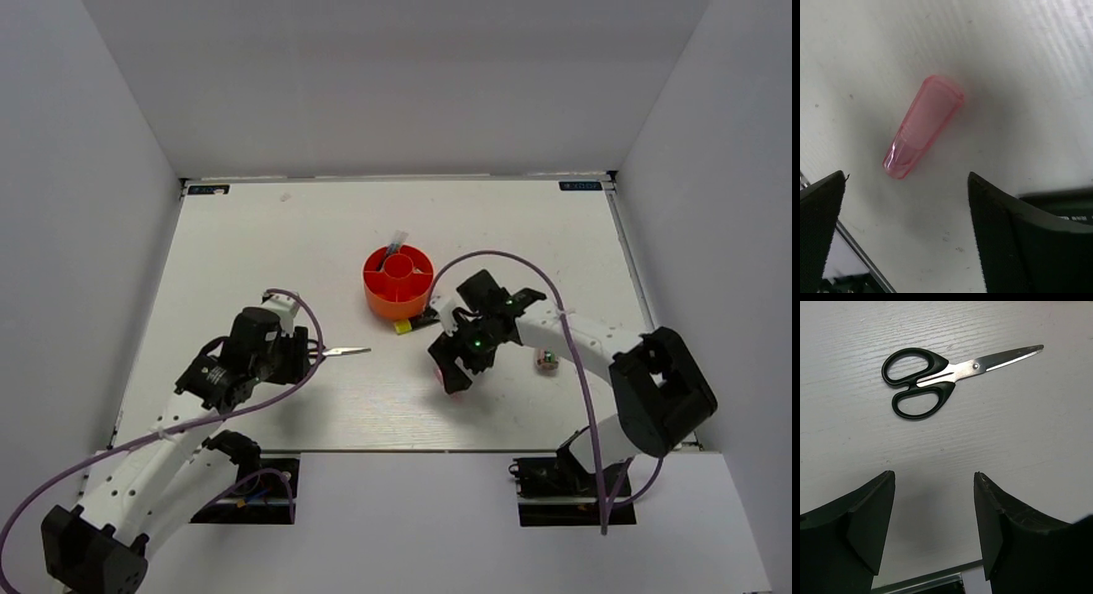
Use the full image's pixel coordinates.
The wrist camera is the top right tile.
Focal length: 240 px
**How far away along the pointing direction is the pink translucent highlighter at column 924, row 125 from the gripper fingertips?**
0.029m.

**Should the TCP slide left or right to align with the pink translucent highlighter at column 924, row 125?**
Right.

